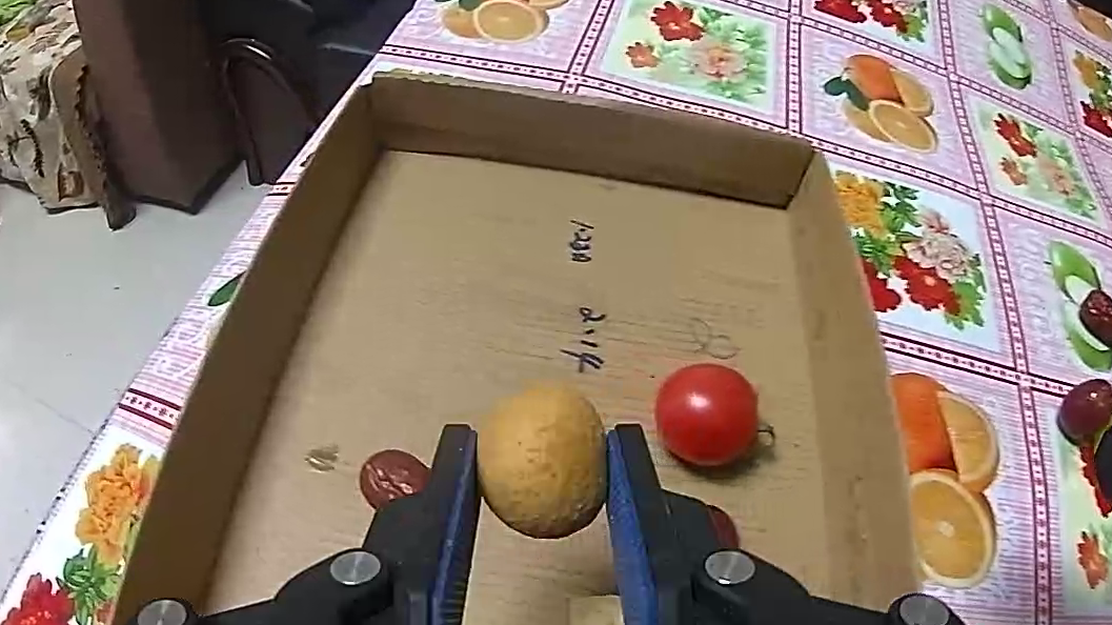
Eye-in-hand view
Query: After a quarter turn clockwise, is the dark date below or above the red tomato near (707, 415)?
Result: Above.
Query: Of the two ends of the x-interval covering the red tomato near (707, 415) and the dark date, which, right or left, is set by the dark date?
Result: Left.
